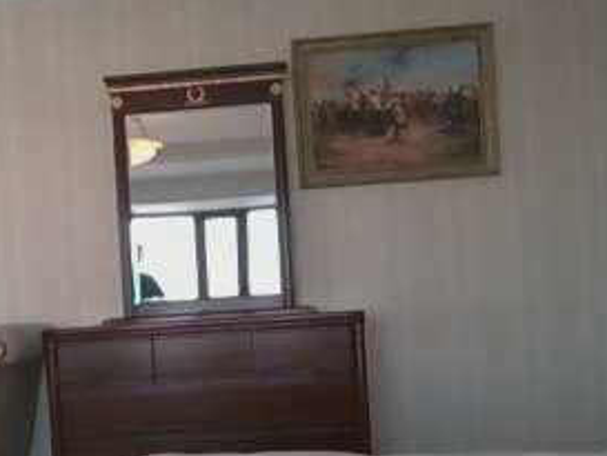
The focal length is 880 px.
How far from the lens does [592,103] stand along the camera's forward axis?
3.700 m

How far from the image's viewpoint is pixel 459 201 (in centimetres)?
365.3

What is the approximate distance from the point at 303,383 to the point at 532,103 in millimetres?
1504

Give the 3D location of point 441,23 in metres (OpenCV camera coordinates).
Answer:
(0.539, -0.811, 3.715)

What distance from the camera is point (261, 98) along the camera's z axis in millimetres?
3625

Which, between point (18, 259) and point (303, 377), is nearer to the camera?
point (303, 377)

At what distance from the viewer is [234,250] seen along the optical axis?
357.6 cm

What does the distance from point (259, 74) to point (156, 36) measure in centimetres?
46.9

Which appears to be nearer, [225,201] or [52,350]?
[52,350]

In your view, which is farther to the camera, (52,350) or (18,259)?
(18,259)

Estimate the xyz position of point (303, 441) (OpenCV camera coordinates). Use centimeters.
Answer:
(-0.3, 76.0, 307.3)

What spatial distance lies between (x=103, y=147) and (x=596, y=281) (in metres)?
2.070

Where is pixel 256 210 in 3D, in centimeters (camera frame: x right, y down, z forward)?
(-19.8, -6.6, 359.0)

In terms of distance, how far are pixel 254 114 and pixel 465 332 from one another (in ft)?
4.022

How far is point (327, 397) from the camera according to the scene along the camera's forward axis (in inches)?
121.85

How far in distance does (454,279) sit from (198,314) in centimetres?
104.2

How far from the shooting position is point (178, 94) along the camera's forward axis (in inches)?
141.13

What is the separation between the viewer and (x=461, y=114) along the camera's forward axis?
3.676 m

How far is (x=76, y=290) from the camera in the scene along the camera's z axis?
11.734 feet

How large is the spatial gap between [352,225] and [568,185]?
34.17 inches

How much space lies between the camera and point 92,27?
3676 mm
